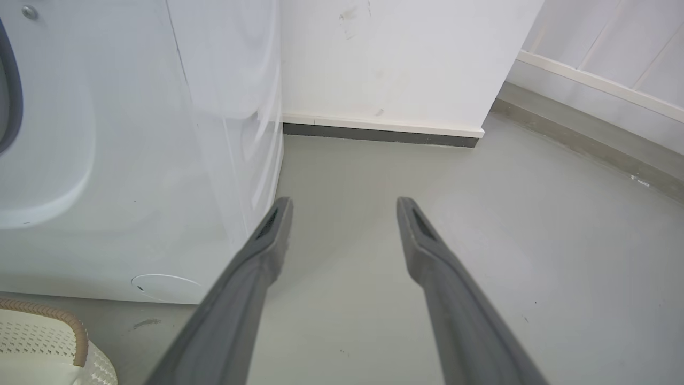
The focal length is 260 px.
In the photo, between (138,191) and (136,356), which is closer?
(138,191)

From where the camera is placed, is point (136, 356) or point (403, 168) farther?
point (403, 168)

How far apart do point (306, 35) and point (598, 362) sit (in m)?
0.975

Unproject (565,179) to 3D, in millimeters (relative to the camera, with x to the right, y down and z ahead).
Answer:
(772, -33, 882)

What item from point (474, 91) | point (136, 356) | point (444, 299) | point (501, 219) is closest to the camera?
point (444, 299)

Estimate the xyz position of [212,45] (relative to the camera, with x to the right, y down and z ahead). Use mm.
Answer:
(-111, -126, 226)

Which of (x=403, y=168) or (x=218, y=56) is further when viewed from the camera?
(x=403, y=168)

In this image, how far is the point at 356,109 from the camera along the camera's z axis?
0.857 m

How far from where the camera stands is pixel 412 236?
0.296 feet

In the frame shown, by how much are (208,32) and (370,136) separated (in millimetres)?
739

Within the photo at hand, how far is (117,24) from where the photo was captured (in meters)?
0.155

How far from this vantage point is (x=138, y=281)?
0.382 meters

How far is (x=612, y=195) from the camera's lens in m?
0.845

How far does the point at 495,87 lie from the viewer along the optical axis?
0.805 m

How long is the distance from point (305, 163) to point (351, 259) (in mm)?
351

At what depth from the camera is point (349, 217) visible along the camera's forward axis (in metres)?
0.671

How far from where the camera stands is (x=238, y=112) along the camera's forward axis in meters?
0.318

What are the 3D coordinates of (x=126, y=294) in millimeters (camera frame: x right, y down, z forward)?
(-348, 171, 416)

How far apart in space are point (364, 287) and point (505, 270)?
1.118 ft

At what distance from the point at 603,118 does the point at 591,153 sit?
29.4 centimetres

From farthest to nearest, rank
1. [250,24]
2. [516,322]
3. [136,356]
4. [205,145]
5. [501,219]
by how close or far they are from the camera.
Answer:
[501,219], [516,322], [136,356], [250,24], [205,145]

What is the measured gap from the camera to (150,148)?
0.722 feet

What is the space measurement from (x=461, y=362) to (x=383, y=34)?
797 millimetres
